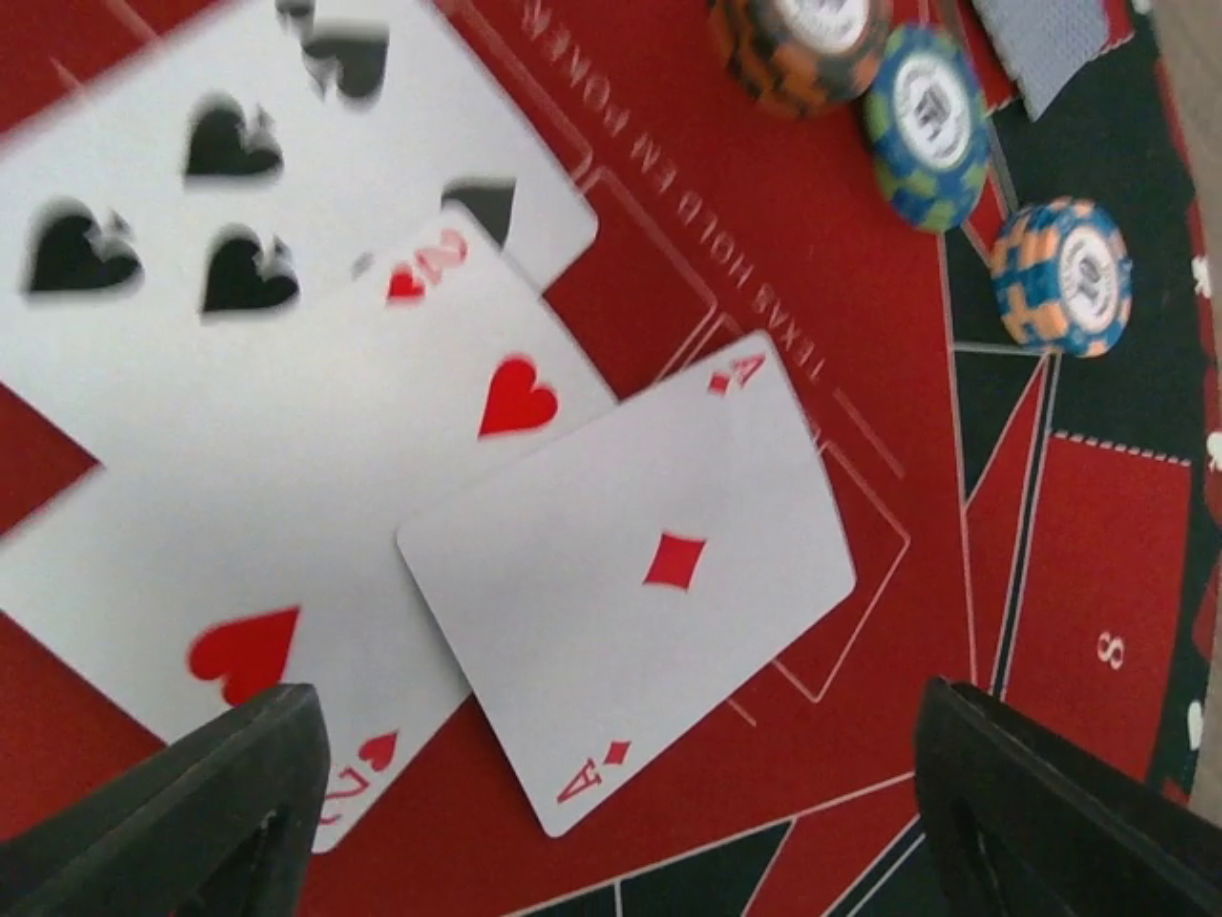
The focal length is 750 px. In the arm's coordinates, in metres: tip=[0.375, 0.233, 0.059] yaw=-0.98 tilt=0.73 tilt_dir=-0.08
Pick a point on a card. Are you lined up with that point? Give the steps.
Card: pixel (608, 583)
Going straight down, the gripper lands at: (521, 682)
Offset right in the picture: about 0.017 m
Offset up in the picture: about 0.016 m
Picture right, in the arm's axes = (cos(yaw), sin(yaw)) = (cos(-0.98), sin(-0.98)) = (0.557, -0.830)
Picture up, in the arm's axes = (-sin(yaw), cos(yaw)) = (0.830, 0.557)
Move = offset right * picture right + offset up * picture up = 0.017 * (0.557, -0.830) + 0.016 * (0.830, 0.557) = (0.023, -0.005) m
Goal = tip + move = (0.375, 0.233) + (0.023, -0.005) = (0.398, 0.228) m
Length of the move = sqrt(0.023^2 + (-0.005)^2) = 0.024 m
Lined up (within 0.02 m)? 0.024 >= 0.02, so no
